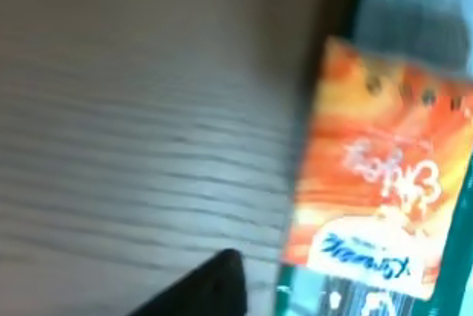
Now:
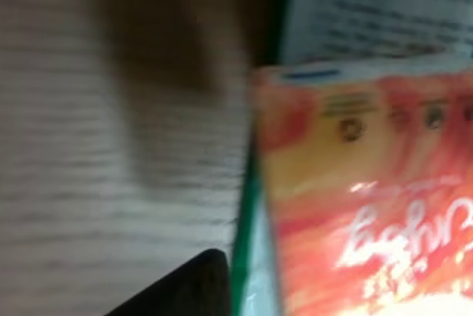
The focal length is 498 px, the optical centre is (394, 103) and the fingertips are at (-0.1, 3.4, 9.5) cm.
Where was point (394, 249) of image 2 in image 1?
[373, 175]
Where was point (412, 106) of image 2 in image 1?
[417, 85]
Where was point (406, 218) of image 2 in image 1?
[387, 157]
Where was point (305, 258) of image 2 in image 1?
[319, 157]
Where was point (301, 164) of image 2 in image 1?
[338, 94]
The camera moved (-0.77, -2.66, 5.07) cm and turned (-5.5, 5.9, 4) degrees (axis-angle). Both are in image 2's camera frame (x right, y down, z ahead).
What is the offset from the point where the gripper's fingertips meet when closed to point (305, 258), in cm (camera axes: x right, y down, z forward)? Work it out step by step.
Match in image 1: (319, 157)
Lens distortion: small
Without the rotation = (319, 157) rotated by (5.5, -5.9, -4) degrees = (269, 117)
Disparity in y = 117 - 258 = -141 px
Pixels from centre = 117 - 103 = 14 px
Depth = (focal length × move down - pixels from centre × move ahead) / disparity = (498 × (-2.66) - 14 × 5.07) / (-141) = (-1324.68 - 70.98) / (-141) = -1395.66 / (-141) = 9.9 cm
Right of the camera = (x - centre x) × depth / focal length = (305 - 394) × 9.9 / 498 = -1.8 cm
Down from the camera = (y - centre y) × depth / focal length = (258 - 103) × 9.9 / 498 = 3.1 cm
Offset = (right, down, depth) - fingertips = (-1.8, 3.1, 9.9) - (-0.1, 3.4, 9.5) = (-1.7, -0.3, 0.4) cm
Would closing now pinch that exact spot? yes
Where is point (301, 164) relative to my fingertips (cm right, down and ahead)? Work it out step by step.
Match in image 1: (338, 94)
Lens distortion: small
Without the rotation = (338, 94) rotated by (5.5, -5.9, -4) degrees = (283, 51)
Disparity in y = 51 - 164 = -113 px
Pixels from centre = 51 - 103 = -52 px
Depth = (focal length × move down - pixels from centre × move ahead) / disparity = (498 × (-2.66) - (-52) × 5.07) / (-113) = (-1324.68 - (-263.64)) / (-113) = -1061.04 / (-113) = 9.4 cm
Right of the camera = (x - centre x) × depth / focal length = (301 - 394) × 9.4 / 498 = -1.8 cm
Down from the camera = (y - centre y) × depth / focal length = (164 - 103) × 9.4 / 498 = 1.2 cm
Offset = (right, down, depth) - fingertips = (-1.8, 1.2, 9.4) - (-0.1, 3.4, 9.5) = (-1.7, -2.2, -0.1) cm
Would closing now pinch that exact spot? no
